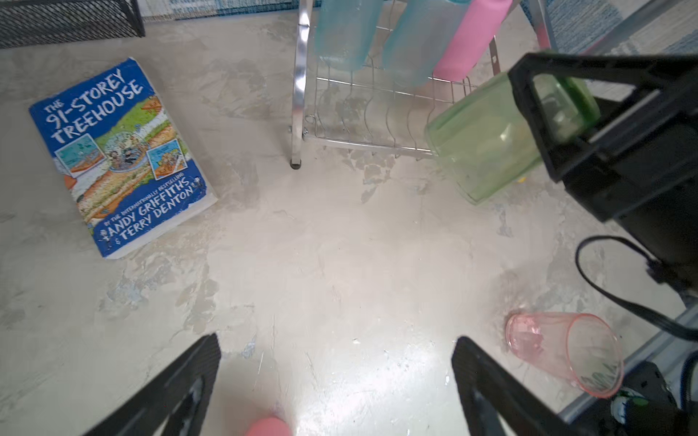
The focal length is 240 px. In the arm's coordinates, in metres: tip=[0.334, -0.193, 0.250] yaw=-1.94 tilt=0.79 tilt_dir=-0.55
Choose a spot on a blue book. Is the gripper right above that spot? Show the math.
Blue book: at (121, 158)
Spot straight below the gripper: (298, 311)
Gap right in the image ≈ -0.217 m
Gap up in the image ≈ 0.164 m
Image right, in the arm's axes = (cos(yaw), sin(yaw)) = (cos(-1.94), sin(-1.94)) = (-0.361, -0.933)
Image up, in the arm's axes = (-sin(yaw), cos(yaw)) = (0.933, -0.361)
Move = gap right × image right + gap up × image up = -0.217 × (-0.361, -0.933) + 0.164 × (0.933, -0.361) = (0.231, 0.143) m
Target = tip + move = (0.334, -0.193) + (0.231, 0.143) = (0.565, -0.050) m
Length of the move = √(0.231² + 0.143²) = 0.272 m
Lined up (within 0.02 m)? 0.272 ≥ 0.02, so no
